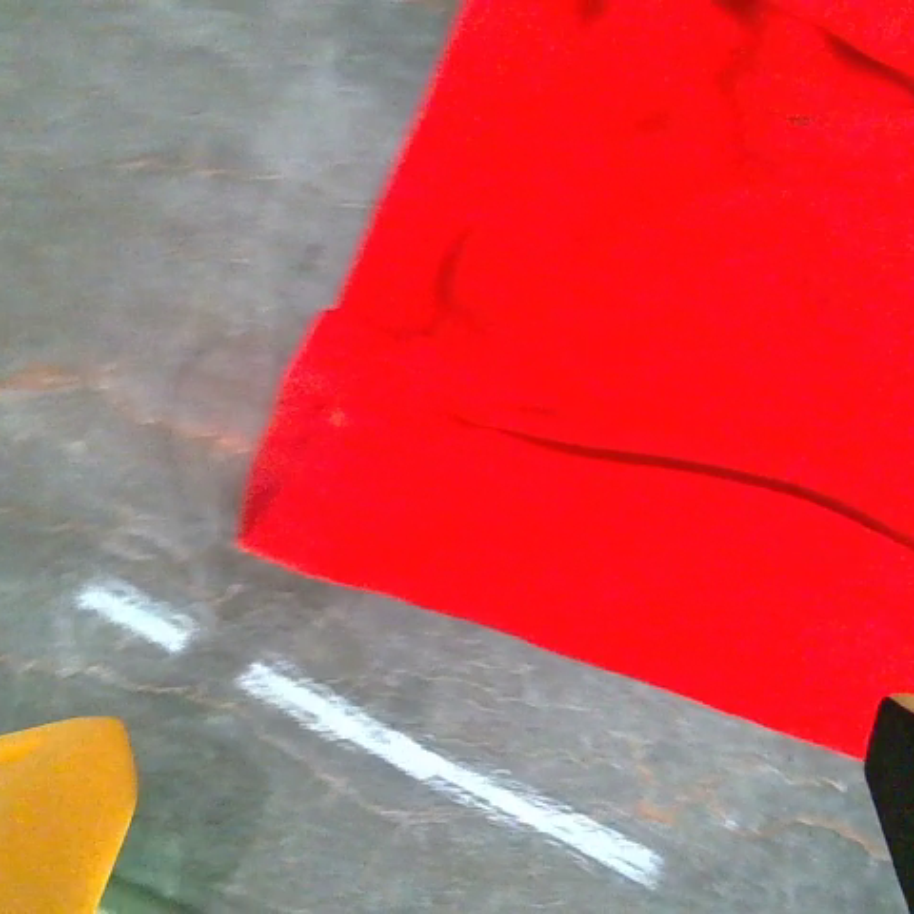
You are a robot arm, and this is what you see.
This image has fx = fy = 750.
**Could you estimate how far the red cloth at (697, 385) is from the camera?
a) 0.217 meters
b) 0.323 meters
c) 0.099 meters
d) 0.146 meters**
a)

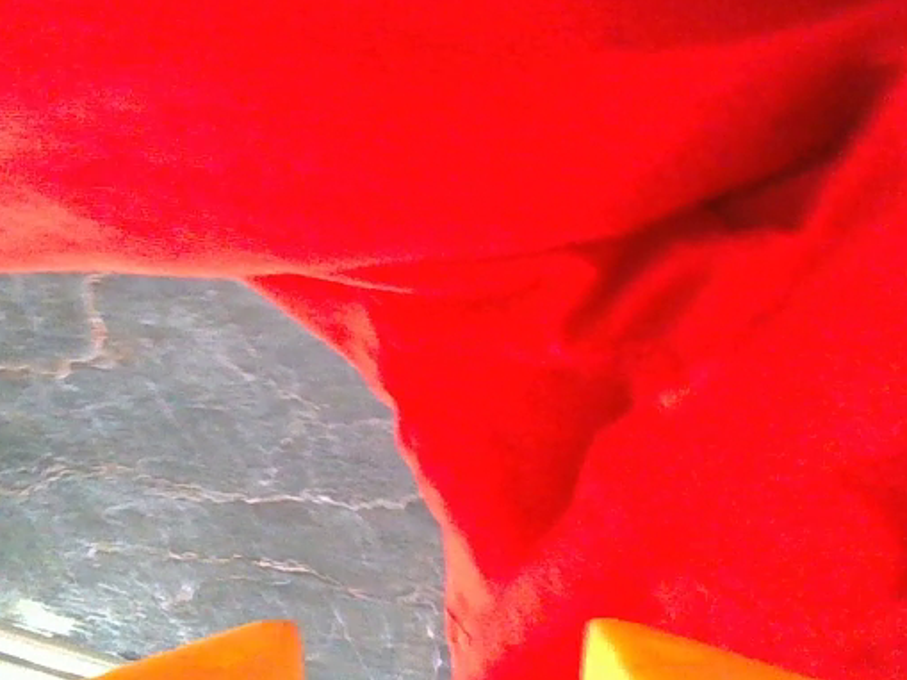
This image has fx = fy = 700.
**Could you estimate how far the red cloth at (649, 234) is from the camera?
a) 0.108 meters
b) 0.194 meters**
a)

